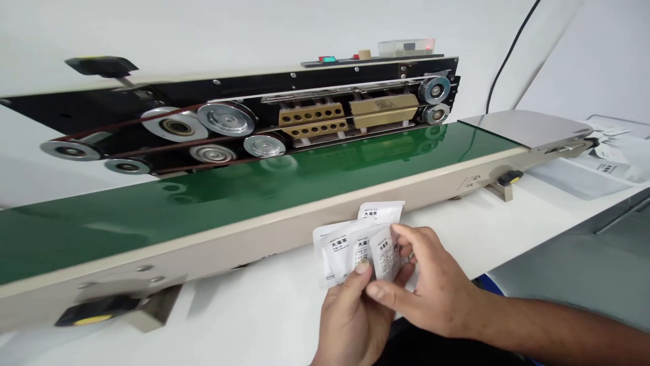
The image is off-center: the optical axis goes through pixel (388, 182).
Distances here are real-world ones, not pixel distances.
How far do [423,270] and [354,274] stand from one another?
0.071 m

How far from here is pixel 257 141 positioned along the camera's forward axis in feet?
0.769

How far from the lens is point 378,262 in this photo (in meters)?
0.176

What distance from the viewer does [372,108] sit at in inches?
9.75

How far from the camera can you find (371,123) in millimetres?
273

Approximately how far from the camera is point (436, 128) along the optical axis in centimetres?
33.0

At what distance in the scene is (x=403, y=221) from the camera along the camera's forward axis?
29.3 centimetres

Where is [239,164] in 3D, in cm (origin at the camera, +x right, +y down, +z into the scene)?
(-22.8, -3.7, 24.8)

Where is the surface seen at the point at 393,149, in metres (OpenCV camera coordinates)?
(0.011, -0.094, 0.339)

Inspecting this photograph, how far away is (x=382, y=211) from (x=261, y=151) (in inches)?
8.29

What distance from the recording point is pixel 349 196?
0.563ft

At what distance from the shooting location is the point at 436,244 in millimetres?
189

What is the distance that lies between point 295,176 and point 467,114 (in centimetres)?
62.6

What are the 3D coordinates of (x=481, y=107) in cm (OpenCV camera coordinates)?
(33.6, -36.0, 58.1)

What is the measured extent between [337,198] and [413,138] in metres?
0.242

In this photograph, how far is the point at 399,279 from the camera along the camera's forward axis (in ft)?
0.700

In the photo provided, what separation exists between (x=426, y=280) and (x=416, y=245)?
4.2cm

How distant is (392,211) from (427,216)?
0.385 feet
